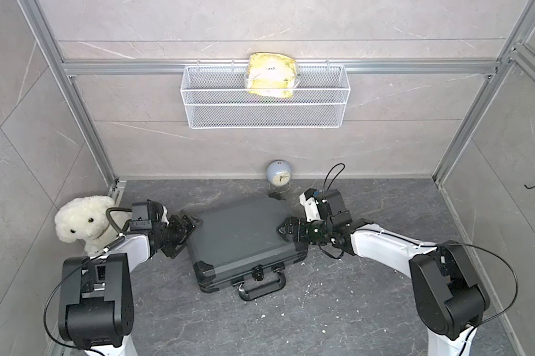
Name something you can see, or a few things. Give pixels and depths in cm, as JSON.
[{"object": "yellow packet in basket", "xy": [270, 75], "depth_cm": 87.7}, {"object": "white wire mesh basket", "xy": [209, 99], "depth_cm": 90.6}]
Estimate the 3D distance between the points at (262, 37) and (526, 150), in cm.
74.2
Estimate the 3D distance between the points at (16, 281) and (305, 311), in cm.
70.4
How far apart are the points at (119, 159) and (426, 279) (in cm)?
105.5
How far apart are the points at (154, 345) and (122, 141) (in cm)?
66.2
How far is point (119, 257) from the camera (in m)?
0.536
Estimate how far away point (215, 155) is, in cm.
119.9
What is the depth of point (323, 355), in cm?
85.0
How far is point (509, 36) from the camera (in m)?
0.884
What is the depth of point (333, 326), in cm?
89.6
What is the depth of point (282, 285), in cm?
95.7
